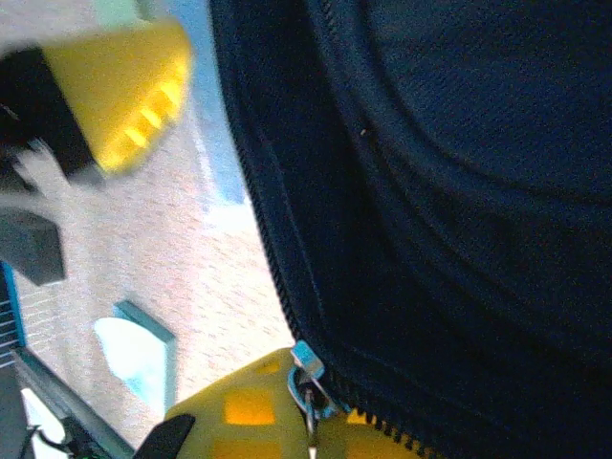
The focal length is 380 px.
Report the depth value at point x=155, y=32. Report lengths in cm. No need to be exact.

15 centimeters

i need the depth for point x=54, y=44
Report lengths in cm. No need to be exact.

15 centimeters

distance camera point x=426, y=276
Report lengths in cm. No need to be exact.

15 centimeters

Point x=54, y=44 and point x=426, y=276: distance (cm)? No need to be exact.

18 centimeters

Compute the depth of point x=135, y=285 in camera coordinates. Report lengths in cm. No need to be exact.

32 centimeters

